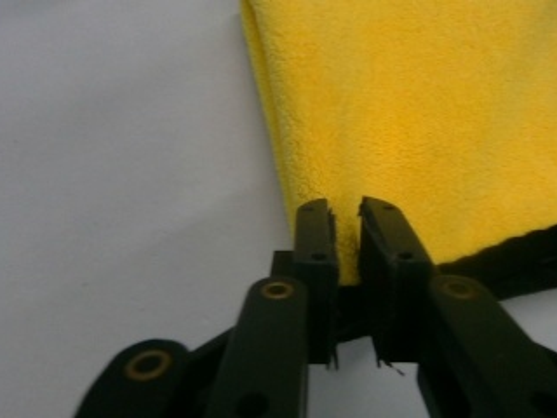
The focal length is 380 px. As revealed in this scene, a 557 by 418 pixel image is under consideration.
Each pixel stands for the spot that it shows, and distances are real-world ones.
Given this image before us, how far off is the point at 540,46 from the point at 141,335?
0.668 ft

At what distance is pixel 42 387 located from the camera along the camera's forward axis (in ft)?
0.361

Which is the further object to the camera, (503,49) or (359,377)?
(503,49)

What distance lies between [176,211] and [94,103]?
0.178 feet

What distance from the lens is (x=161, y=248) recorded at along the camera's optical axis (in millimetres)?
129

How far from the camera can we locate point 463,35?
16.3 cm

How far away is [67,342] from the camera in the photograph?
0.377 ft

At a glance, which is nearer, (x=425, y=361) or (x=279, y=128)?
(x=425, y=361)

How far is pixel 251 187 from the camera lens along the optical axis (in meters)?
0.141

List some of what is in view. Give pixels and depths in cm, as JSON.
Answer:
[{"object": "cloth", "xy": [458, 112], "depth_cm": 14.8}]

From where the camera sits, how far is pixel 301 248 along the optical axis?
0.080 m

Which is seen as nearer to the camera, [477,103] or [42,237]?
[42,237]

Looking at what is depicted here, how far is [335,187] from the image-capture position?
11.9 centimetres

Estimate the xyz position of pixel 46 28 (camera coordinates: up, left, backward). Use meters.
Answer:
(0.072, 0.093, -0.157)

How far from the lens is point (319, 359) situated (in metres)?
0.078

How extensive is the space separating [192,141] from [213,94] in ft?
0.078

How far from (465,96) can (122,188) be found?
13.9 cm

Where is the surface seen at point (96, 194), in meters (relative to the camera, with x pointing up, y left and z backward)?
(0.005, 0.062, -0.133)
